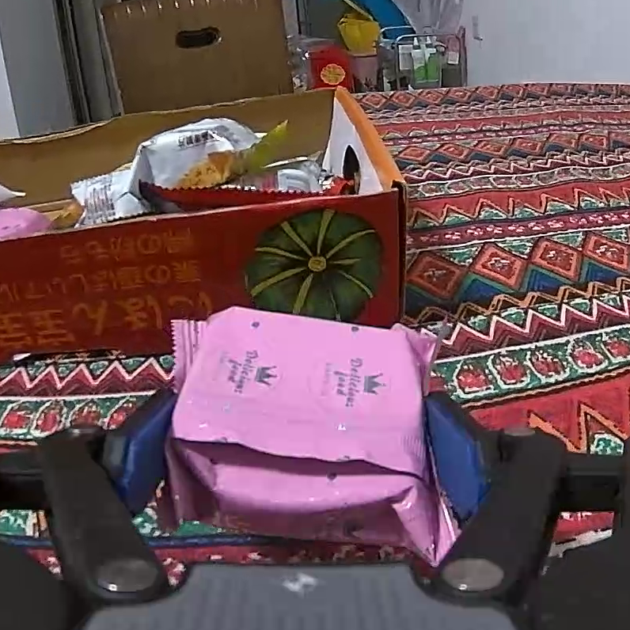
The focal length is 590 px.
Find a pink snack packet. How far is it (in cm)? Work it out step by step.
Pixel: (298, 419)
Edges: (172, 417), (426, 446)
Apparent size = √((426 - 172)² + (446 - 417)²) = 256 px
Physical size ≈ 5.5 cm
Distance from the camera = focal length · physical size / apparent size = 590 · 5.5 / 256 = 12.7 cm
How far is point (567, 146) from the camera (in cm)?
48.0
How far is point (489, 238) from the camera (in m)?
0.34
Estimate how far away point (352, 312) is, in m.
0.26
